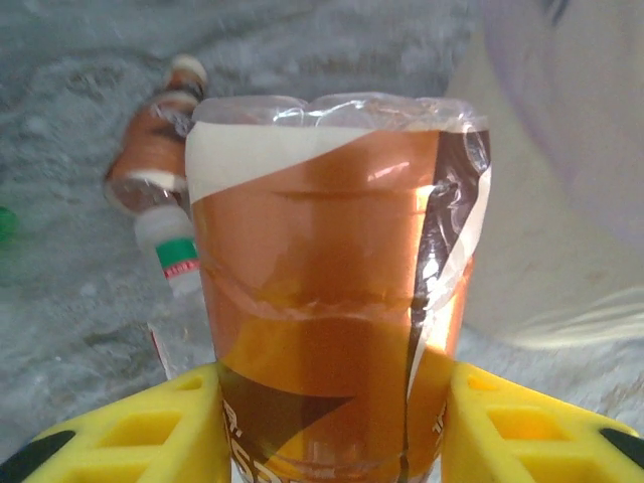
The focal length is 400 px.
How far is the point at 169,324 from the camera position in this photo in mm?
301

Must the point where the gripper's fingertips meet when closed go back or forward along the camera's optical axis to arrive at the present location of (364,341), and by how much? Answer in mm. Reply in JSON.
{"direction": "back", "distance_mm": 29}

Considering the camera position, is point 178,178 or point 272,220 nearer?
point 272,220

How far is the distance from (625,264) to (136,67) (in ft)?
1.431

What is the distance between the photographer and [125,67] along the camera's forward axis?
39.4cm

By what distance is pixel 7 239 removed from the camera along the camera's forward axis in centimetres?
30.7

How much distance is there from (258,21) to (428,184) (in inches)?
18.23

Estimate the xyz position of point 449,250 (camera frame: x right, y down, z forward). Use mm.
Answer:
(21, 1, 66)

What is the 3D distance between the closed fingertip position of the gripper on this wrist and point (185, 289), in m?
0.240

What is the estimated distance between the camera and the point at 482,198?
70 millimetres

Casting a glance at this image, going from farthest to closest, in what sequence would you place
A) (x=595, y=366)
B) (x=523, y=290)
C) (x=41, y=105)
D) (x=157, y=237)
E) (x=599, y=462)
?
(x=41, y=105) > (x=595, y=366) > (x=157, y=237) > (x=523, y=290) > (x=599, y=462)

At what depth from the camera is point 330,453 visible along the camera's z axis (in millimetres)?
68

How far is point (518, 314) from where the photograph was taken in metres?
0.264

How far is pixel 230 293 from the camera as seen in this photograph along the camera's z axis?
2.56 inches

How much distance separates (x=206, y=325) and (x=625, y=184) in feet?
0.895

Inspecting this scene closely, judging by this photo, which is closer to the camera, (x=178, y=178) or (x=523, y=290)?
(x=523, y=290)

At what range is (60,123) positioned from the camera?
0.359 metres

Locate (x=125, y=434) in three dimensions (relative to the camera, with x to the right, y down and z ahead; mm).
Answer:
(-36, 34, 69)

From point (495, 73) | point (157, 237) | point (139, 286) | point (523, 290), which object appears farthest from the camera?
point (139, 286)

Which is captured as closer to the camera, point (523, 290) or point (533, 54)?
point (533, 54)

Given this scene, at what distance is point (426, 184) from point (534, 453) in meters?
0.042

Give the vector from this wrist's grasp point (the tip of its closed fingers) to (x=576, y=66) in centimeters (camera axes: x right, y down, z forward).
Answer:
(8.8, -9.8, 4.7)

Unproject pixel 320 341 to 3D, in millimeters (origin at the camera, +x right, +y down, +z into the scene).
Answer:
(-1, 16, 63)

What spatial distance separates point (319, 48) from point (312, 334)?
0.442 meters

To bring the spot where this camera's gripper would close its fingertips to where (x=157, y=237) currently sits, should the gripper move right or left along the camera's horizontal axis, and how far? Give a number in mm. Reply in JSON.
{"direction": "left", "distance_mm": 121}

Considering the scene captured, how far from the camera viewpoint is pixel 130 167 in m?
0.279

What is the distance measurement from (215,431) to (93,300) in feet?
0.905
